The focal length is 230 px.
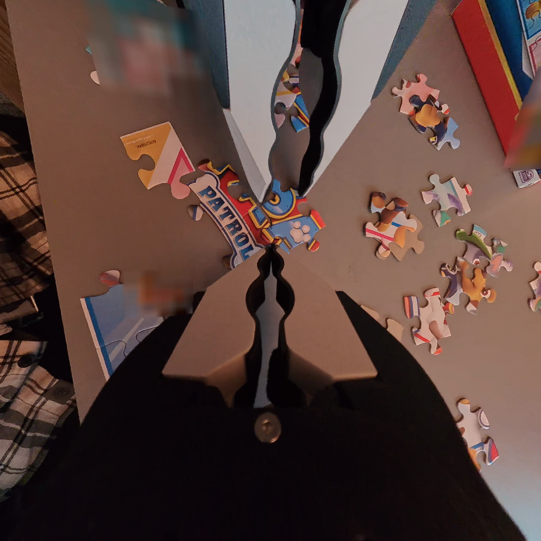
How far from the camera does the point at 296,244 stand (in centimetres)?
16.5

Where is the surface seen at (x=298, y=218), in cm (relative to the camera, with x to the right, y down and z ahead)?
(2.1, -3.9, 16.7)

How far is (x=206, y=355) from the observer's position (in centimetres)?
6.9

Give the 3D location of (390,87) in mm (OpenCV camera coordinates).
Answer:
(104, -158, 196)

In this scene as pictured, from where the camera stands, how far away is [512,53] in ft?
0.615

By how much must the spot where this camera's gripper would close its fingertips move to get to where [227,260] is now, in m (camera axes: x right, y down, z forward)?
(-0.030, 0.008, 0.001)

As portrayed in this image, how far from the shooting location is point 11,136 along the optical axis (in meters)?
0.258

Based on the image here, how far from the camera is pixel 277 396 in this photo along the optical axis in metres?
0.150

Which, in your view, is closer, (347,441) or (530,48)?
(347,441)

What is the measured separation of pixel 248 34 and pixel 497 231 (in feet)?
0.815

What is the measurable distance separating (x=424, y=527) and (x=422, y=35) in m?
0.331

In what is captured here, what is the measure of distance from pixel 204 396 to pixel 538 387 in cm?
28.6

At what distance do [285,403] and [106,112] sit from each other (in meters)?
0.224

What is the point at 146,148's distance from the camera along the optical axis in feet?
0.495

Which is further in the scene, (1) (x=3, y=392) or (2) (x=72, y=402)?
(2) (x=72, y=402)

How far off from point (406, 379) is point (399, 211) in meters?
0.157

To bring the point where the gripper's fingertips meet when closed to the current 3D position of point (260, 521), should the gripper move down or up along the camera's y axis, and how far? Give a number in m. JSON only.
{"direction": "down", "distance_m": 0.057}

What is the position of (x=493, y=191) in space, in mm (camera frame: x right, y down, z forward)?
(202, -71, 206)

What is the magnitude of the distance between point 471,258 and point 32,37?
0.352 m

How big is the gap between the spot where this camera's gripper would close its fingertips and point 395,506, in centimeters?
12.8

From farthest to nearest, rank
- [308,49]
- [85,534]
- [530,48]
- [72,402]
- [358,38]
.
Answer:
[72,402], [530,48], [308,49], [358,38], [85,534]

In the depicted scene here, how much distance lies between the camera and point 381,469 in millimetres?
43

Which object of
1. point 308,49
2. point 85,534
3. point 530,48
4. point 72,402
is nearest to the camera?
point 85,534

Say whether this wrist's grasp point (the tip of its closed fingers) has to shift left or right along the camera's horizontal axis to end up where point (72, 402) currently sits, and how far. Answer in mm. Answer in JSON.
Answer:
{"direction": "left", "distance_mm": 202}

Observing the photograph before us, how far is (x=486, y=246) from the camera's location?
197 millimetres

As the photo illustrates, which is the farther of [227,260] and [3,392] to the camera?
[3,392]

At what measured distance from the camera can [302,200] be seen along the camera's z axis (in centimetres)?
16.9
